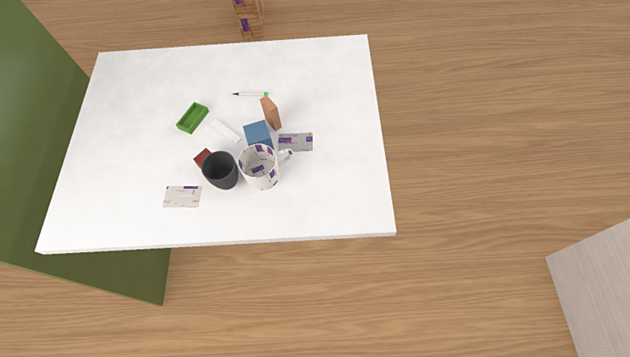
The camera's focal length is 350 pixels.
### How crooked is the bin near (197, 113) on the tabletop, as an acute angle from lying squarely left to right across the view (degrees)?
63

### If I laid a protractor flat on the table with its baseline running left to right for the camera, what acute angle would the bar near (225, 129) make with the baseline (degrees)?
40

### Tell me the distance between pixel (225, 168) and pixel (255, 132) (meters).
0.112

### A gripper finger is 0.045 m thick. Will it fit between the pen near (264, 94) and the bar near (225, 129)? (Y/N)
Y

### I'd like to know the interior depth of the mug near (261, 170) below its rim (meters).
0.066

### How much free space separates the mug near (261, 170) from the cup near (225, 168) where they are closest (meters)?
0.006

